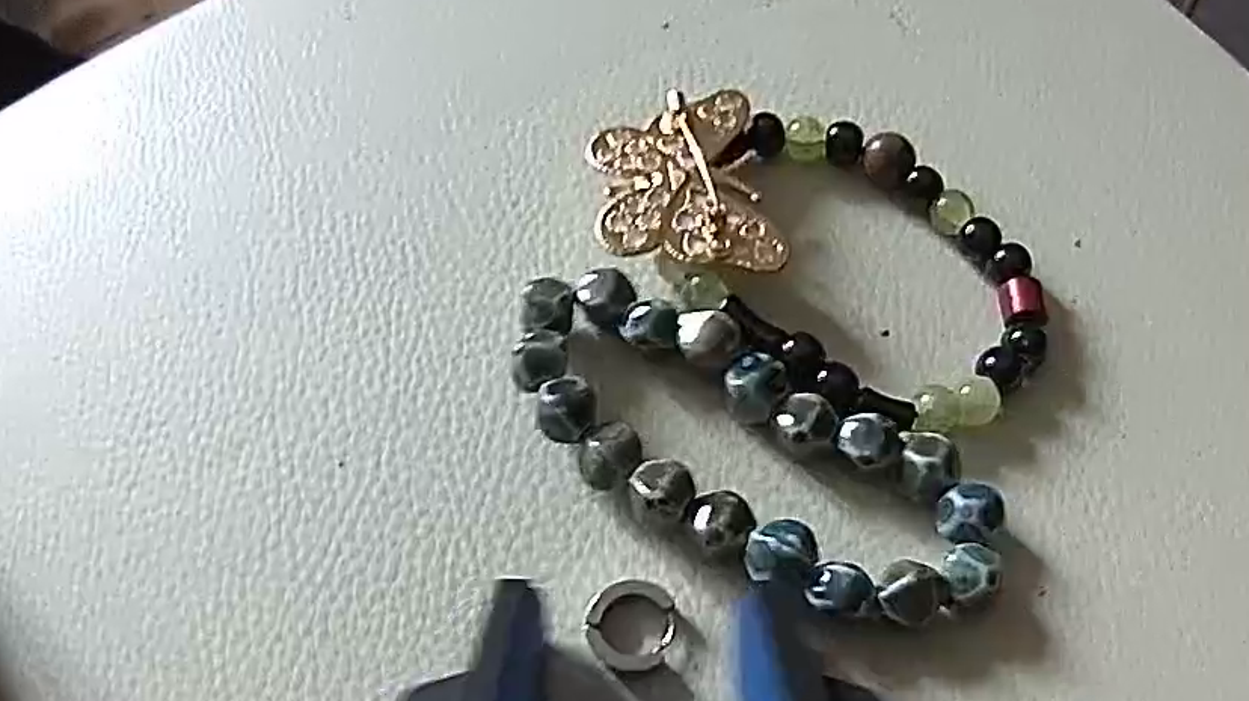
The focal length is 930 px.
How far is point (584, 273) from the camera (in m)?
0.15
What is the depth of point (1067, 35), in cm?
18.4
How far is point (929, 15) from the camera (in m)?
0.19
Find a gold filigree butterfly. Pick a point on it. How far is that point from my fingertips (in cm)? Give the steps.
Where the fingertips would meet: pixel (633, 611), depth ≈ 13.1 cm
Gold filigree butterfly: pixel (682, 208), depth ≈ 15.0 cm
Ahead = object depth − fingertip depth = 15.0 − 13.1 = 1.9 cm
Right of the fingertips ≈ 0.8 cm
Down from the fingertips ≈ -6.1 cm
Total distance = √(ahead² + right² + down²) = √(1.9² + 0.8² + (-6.1)²) = 6.4 cm
